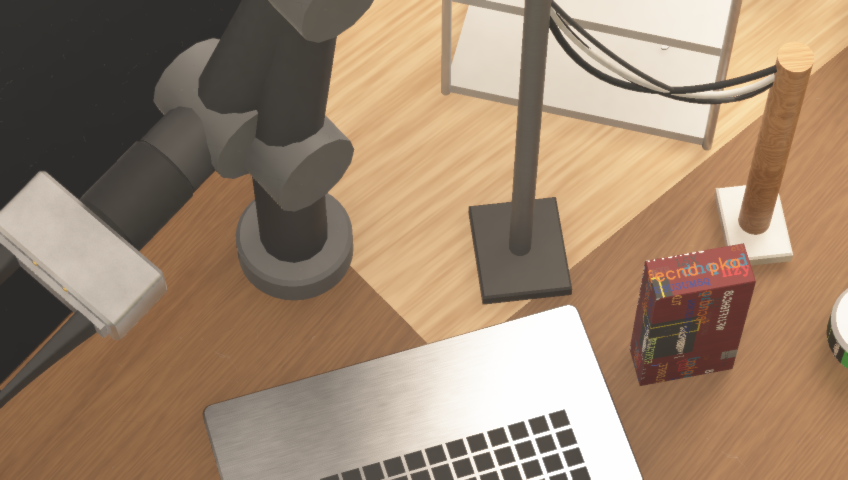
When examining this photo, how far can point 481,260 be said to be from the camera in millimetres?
2085

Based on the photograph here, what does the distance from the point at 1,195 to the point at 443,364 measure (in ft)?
2.228

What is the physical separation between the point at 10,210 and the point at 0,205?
0.646 m

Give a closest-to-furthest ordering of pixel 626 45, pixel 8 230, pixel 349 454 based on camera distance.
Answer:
1. pixel 8 230
2. pixel 349 454
3. pixel 626 45

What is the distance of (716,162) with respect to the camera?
2154mm

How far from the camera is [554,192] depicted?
2.137m

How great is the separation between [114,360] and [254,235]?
6.66 inches

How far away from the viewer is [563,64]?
2.192 m

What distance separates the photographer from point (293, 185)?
190.5 centimetres

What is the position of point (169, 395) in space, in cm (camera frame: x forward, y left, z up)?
(203.7, 22.7, -13.9)

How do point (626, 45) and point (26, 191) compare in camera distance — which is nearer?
point (26, 191)

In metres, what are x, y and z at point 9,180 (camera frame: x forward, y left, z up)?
(2.488, 0.452, 0.065)

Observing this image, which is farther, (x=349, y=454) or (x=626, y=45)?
(x=626, y=45)

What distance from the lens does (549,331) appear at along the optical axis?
80.86 inches

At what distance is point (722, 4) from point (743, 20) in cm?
19.5

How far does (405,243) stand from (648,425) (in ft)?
0.931

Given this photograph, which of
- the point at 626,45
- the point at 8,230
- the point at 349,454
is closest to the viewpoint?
the point at 8,230

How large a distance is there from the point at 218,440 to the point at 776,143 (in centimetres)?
54.9

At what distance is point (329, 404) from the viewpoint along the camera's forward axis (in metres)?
2.019

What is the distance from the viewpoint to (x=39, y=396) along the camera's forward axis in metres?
2.036

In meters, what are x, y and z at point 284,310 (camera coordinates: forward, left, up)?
(2.078, 0.127, -0.064)

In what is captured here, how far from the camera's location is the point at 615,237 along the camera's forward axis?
2.115m
